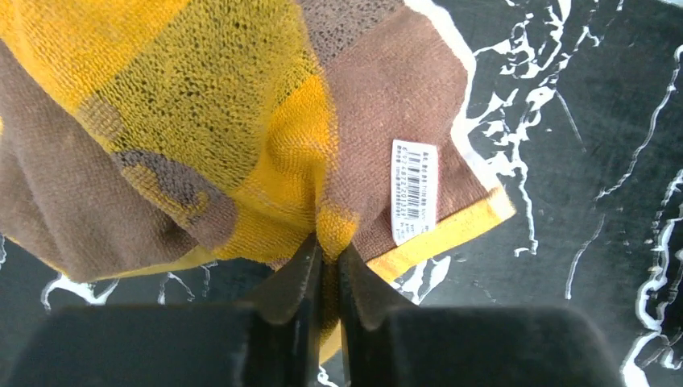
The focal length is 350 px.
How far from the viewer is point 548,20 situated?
0.464ft

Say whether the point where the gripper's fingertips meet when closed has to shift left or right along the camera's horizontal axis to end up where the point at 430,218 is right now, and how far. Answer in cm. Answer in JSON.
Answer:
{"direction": "right", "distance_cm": 4.0}

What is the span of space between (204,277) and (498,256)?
132 millimetres

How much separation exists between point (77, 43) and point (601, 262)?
0.228 m

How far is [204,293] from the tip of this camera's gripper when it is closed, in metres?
0.059

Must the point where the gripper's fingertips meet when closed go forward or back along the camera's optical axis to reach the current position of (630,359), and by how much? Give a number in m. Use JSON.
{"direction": "forward", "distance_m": 0.028}

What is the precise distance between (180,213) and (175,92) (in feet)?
0.135

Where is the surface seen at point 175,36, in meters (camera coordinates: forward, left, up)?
(0.106, 0.049, 0.049)

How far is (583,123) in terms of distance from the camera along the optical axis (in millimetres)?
151

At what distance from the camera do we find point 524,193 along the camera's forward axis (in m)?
0.155

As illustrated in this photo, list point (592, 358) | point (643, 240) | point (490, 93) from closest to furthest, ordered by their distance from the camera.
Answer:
point (592, 358), point (490, 93), point (643, 240)

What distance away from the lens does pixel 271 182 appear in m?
0.122

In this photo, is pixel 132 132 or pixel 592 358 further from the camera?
pixel 132 132

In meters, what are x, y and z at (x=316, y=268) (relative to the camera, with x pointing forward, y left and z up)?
(0.105, 0.006, -0.021)

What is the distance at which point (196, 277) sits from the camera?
0.148 meters

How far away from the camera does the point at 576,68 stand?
0.480 feet

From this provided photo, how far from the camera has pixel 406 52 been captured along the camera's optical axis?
12.3cm

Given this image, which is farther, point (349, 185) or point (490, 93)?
point (490, 93)

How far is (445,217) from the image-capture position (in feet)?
0.462

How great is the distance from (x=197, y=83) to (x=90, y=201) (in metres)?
0.058

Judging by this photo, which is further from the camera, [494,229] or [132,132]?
[494,229]

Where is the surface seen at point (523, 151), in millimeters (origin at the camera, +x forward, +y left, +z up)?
(151, -82, 20)

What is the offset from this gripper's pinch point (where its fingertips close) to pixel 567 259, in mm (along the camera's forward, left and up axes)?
(14, -112, -11)

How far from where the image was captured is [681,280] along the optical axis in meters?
0.171

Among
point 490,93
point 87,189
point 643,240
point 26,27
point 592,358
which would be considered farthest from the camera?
point 643,240

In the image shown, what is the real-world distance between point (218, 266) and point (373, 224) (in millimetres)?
68

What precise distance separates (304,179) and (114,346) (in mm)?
93
